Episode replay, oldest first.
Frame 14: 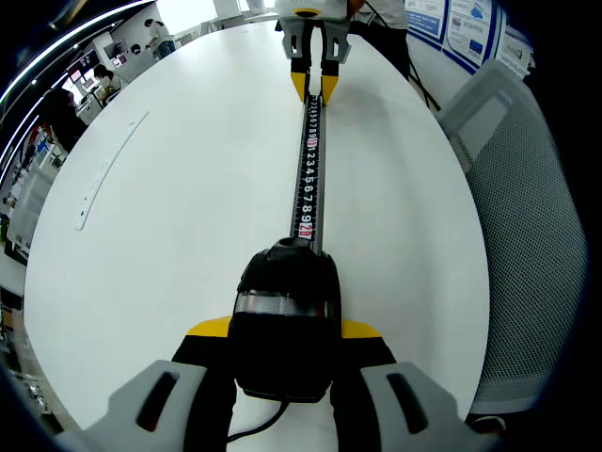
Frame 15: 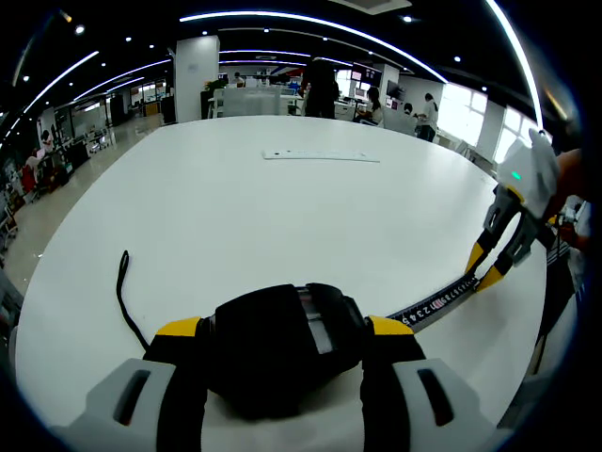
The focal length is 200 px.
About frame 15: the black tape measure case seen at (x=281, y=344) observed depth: 2.4 in.
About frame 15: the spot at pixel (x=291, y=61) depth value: 182.8 in.
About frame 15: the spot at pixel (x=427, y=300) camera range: 6.0 in.
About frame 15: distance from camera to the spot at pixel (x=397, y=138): 33.7 in.
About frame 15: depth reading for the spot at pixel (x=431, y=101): 108.9 in.
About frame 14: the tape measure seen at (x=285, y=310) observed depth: 2.7 in.
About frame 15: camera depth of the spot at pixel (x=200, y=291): 6.2 in.
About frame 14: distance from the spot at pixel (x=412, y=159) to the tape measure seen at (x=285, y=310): 8.8 in.
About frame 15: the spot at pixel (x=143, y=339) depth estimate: 4.2 in.
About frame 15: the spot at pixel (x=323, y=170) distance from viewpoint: 14.8 in.
